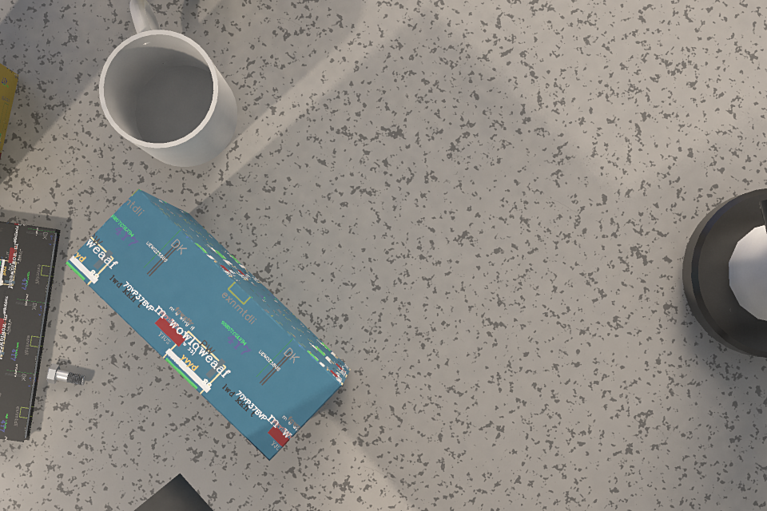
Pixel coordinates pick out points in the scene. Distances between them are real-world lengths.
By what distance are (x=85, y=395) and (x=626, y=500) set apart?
40.1cm

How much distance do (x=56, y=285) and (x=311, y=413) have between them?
289 mm

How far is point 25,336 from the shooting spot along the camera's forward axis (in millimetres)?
924

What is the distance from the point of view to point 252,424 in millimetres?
741

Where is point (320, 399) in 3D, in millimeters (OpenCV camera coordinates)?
(-36, 83, 741)

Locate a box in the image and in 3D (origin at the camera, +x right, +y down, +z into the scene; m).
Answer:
[210,319], at (-0.100, 0.037, 0.743)

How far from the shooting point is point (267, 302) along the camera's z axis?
820 mm

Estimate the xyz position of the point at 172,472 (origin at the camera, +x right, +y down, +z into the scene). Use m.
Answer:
(-0.154, 0.158, 0.935)

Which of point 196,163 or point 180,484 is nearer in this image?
point 180,484

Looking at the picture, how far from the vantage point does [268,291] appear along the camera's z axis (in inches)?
36.75

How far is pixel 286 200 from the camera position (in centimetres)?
94.3

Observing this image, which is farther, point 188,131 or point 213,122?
point 188,131

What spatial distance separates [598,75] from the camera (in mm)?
947

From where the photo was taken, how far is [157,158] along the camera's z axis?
2.999 feet

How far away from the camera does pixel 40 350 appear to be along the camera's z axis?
3.074 ft

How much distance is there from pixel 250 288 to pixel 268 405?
90 millimetres

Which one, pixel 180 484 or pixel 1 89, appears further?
pixel 1 89

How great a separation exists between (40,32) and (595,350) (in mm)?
470
